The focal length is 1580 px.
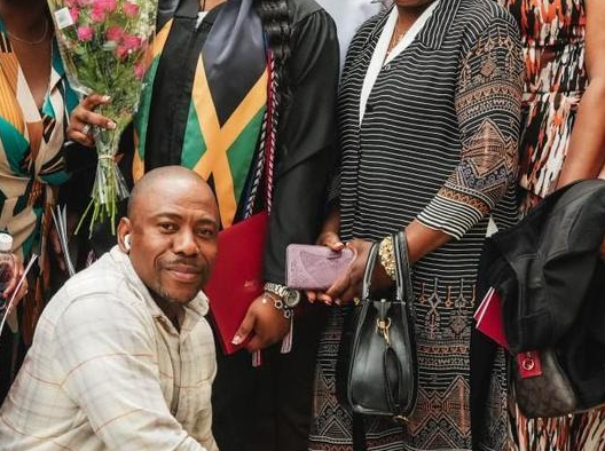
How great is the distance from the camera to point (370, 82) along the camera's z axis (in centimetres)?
398

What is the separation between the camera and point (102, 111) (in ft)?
12.4

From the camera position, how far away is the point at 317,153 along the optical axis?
155 inches

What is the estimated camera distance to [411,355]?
3.77m

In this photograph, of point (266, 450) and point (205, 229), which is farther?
point (266, 450)

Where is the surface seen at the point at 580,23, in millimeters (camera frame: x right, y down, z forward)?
(692, -504, 3937)

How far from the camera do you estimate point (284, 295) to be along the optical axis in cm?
388

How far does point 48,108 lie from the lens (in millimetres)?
3818

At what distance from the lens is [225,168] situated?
12.8 feet

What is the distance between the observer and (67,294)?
3.45 meters

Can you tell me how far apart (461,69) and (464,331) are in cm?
64

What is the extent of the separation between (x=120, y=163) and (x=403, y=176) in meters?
0.73

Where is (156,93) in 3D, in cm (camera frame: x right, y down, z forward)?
(-37, -33, 398)

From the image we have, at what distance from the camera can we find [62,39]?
374 cm

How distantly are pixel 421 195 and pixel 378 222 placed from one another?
13 centimetres

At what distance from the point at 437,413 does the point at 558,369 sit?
0.32 meters

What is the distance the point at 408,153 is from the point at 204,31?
60cm

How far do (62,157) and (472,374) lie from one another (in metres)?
1.16

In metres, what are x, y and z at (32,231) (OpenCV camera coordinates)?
(-0.67, 0.02, 3.89)
